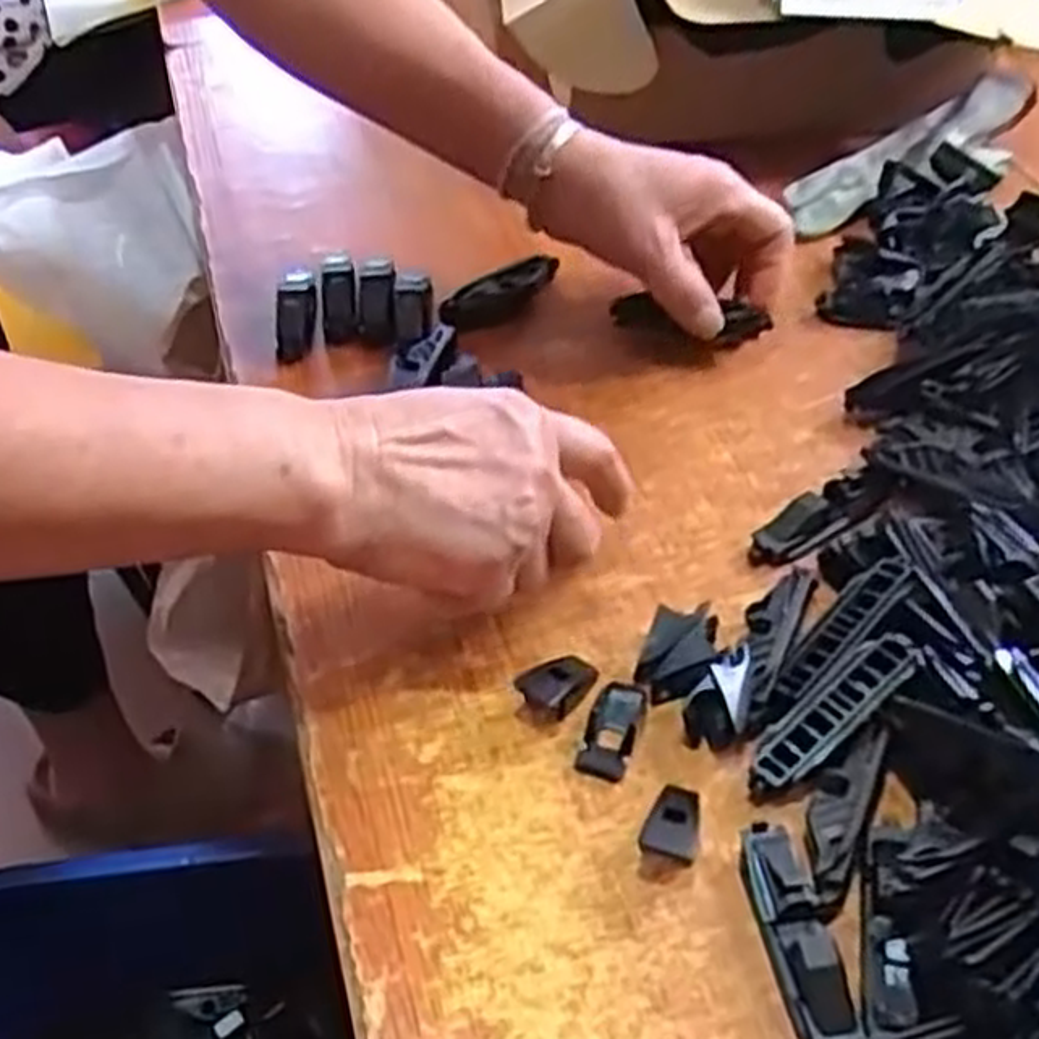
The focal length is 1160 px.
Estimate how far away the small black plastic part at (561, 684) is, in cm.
45.0
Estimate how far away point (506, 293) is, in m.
0.636
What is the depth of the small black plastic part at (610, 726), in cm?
44.4
